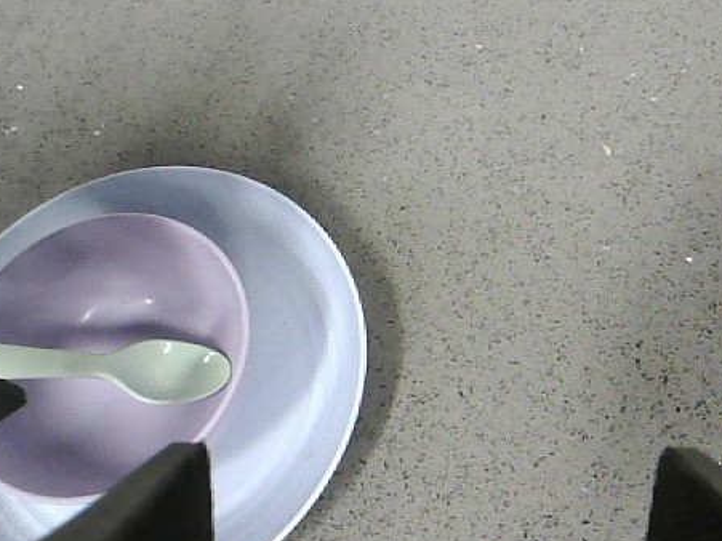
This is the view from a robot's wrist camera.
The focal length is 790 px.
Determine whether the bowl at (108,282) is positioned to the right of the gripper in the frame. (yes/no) no
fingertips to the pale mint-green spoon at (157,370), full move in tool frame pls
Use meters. left 0.130 m / down 0.092 m / forward 0.239 m
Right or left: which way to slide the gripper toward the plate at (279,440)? left
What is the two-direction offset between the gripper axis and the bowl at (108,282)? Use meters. left 0.160 m / down 0.059 m
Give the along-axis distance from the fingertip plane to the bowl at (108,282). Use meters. 0.270 m
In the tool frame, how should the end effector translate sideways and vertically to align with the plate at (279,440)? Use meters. left 0.072 m / down 0.122 m
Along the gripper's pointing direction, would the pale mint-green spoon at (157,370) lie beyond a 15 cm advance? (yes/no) yes
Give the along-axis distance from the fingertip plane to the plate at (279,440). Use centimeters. 22.4 cm
